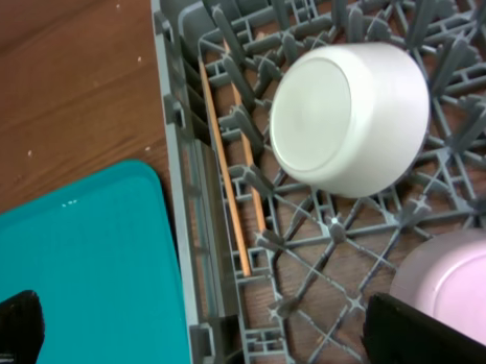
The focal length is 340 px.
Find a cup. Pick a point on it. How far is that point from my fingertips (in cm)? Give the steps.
Where the fingertips would meet: pixel (202, 310), depth ≈ 9.5 cm
Cup: pixel (350, 99), depth ≈ 21.1 cm
Ahead = object depth − fingertip depth = 21.1 − 9.5 = 11.6 cm
Right of the fingertips ≈ 9.3 cm
Down from the fingertips ≈ -8.9 cm
Total distance = √(ahead² + right² + down²) = √(11.6² + 9.3² + (-8.9)²) = 17.3 cm
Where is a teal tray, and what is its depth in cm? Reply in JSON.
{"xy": [78, 246], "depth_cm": 41.5}
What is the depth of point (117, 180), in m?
0.41
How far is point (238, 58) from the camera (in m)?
0.37
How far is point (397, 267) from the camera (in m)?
0.27
